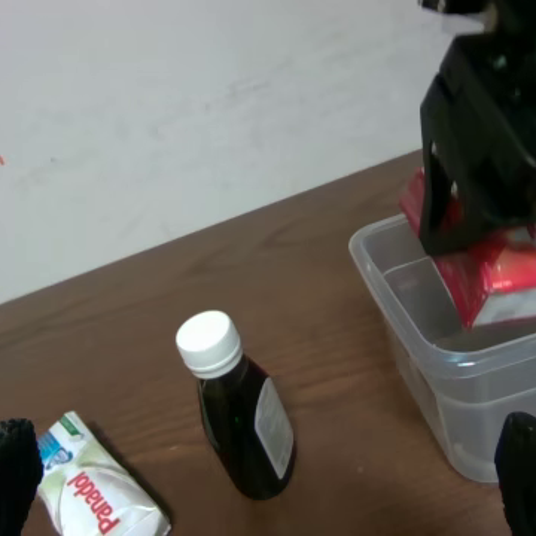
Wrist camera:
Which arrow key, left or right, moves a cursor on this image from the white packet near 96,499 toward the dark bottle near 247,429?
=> right
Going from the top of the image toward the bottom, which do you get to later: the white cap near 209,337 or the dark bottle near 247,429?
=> the dark bottle
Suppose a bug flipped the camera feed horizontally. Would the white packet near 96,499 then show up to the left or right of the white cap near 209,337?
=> right
